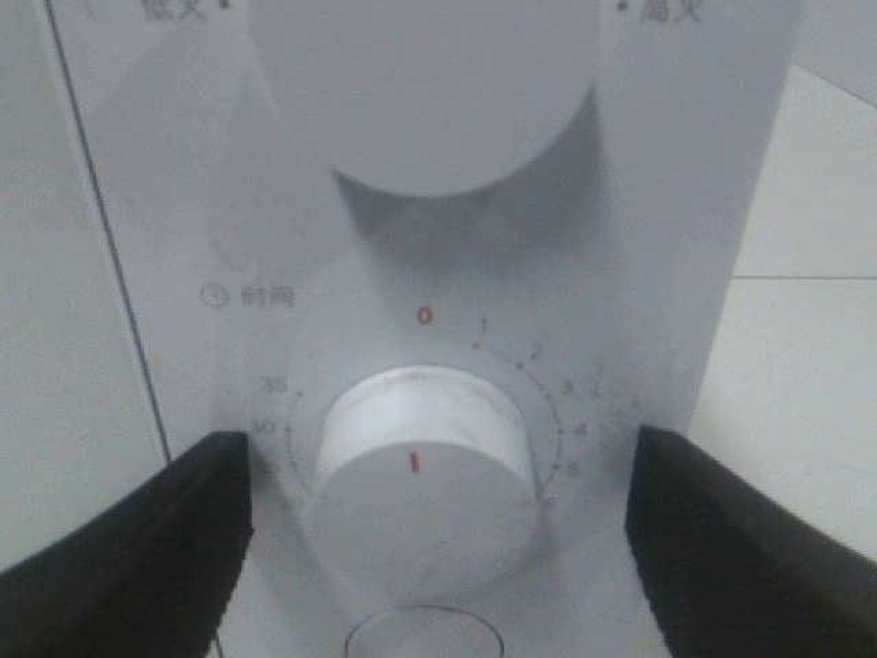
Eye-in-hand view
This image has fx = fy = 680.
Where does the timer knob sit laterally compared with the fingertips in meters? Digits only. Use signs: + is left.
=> 0.003
